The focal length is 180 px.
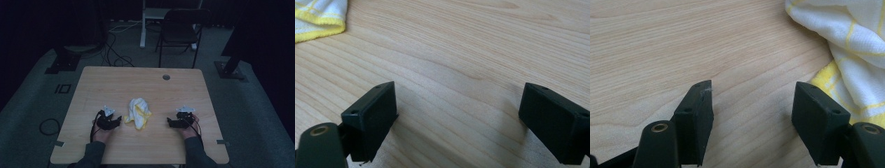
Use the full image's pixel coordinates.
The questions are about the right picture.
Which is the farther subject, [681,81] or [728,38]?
[728,38]

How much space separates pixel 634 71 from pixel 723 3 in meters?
0.094

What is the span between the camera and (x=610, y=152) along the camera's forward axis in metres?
0.096

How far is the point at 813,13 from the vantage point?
5.02 inches

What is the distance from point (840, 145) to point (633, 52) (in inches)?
5.48

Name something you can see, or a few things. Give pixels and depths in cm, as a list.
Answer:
- cloth (865, 48): 10.3 cm

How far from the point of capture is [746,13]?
0.511ft

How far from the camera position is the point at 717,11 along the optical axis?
0.157 m

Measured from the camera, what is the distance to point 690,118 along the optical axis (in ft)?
0.219

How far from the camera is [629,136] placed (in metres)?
0.100

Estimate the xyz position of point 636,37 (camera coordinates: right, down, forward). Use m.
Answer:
(-0.078, -0.036, 0.140)

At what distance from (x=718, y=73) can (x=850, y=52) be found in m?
0.085

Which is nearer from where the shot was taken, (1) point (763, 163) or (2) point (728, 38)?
(1) point (763, 163)

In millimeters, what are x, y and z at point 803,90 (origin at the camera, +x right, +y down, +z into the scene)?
(30, 3, 82)

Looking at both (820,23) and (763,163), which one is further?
(820,23)

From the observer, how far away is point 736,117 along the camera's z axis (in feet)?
0.352

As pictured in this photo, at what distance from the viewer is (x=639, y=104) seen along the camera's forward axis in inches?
4.36

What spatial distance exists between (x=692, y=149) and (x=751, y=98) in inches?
2.13
